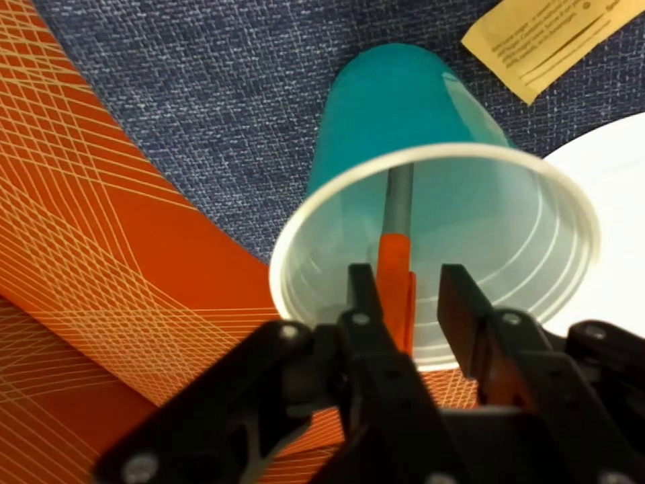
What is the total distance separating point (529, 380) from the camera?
0.096 meters

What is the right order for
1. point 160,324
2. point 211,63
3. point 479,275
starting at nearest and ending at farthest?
1. point 479,275
2. point 211,63
3. point 160,324

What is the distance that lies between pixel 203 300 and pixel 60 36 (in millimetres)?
524

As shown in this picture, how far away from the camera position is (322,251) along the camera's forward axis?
191 millimetres

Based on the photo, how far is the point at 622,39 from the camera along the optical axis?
0.734ft

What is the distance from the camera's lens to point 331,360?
0.119m

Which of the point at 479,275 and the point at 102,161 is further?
the point at 102,161

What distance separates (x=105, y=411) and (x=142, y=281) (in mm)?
264

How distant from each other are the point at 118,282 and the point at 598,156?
0.606m

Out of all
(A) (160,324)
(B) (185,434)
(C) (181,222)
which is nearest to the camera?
(B) (185,434)

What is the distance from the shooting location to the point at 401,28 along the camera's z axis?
0.713 ft

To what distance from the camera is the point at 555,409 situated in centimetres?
8.8

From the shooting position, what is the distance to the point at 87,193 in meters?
0.583

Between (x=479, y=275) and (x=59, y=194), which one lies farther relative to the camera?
(x=59, y=194)

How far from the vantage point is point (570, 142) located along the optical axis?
259mm

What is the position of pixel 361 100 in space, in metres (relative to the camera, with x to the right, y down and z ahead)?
(0.014, -0.050, 0.174)

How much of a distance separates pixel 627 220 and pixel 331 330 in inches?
9.56

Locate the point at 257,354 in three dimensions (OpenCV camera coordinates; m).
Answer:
(-0.015, 0.025, 0.110)

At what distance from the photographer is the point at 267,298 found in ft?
2.320

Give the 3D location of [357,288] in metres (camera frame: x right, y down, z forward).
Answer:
(0.010, 0.014, 0.148)

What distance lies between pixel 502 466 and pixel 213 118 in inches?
8.03

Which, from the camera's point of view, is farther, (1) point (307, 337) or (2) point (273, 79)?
(2) point (273, 79)

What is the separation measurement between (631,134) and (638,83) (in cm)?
2.8
